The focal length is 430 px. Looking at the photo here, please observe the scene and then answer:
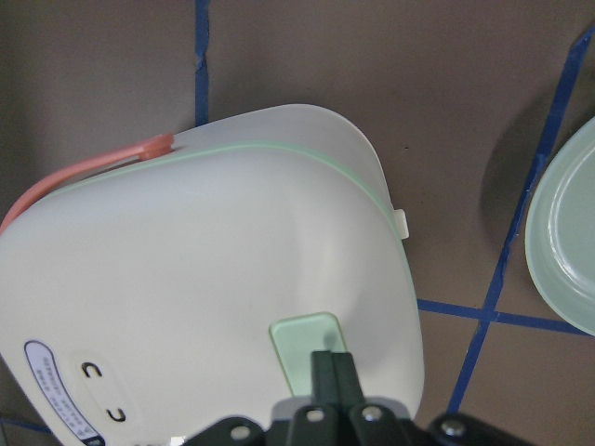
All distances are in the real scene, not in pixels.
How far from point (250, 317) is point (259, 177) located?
51mm

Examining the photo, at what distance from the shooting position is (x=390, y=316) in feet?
0.529

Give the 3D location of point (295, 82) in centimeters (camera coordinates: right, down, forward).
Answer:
(-0.6, -9.6, 29.9)

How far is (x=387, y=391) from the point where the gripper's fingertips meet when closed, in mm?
28

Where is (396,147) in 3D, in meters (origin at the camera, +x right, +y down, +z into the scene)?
(0.067, -0.052, 0.307)

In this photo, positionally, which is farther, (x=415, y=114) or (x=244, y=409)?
(x=415, y=114)

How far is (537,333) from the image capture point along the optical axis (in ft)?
1.156

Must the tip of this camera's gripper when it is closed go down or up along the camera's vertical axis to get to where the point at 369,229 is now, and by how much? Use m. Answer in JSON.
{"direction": "up", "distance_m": 0.056}

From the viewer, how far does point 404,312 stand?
0.166 metres

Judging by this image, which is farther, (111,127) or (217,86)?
(111,127)

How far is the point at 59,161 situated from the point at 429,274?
316 millimetres

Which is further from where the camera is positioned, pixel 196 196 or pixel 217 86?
pixel 217 86

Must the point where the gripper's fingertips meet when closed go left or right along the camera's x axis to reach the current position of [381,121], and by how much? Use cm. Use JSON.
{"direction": "right", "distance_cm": 4.4}

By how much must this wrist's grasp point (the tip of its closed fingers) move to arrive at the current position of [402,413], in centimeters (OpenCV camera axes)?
(2.6, 1.1, -0.1)

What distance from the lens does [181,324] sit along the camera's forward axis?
0.527 ft

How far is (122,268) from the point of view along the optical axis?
15.5 cm

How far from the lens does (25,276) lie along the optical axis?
16.1 cm

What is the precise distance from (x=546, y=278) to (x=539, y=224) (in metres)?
0.044

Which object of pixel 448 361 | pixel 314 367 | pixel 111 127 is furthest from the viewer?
pixel 448 361

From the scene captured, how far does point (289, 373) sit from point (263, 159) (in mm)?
82

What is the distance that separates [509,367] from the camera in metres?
0.370

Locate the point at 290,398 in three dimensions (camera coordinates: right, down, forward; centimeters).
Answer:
(-0.5, 7.0, 16.9)

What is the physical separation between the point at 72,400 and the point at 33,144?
0.816ft

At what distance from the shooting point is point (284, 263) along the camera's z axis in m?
0.150

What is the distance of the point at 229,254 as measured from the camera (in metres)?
0.150

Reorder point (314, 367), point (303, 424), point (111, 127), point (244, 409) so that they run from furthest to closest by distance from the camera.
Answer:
point (111, 127)
point (244, 409)
point (314, 367)
point (303, 424)

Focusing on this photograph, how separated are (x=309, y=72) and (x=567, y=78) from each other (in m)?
0.167
